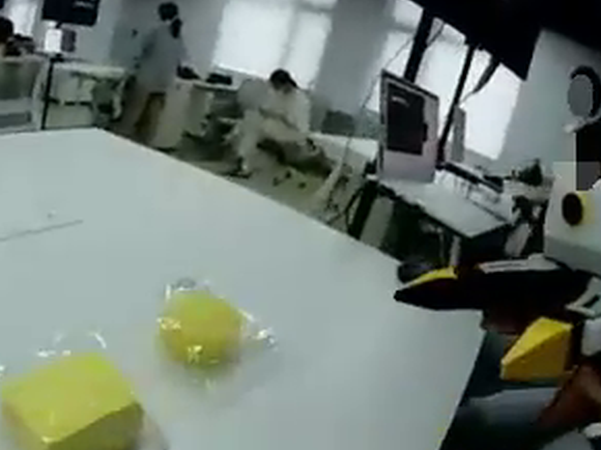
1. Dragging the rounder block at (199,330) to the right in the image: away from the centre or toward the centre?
toward the centre
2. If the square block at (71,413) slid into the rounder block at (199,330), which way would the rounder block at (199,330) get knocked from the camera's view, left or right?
right
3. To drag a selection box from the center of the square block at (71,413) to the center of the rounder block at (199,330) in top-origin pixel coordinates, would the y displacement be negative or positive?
negative
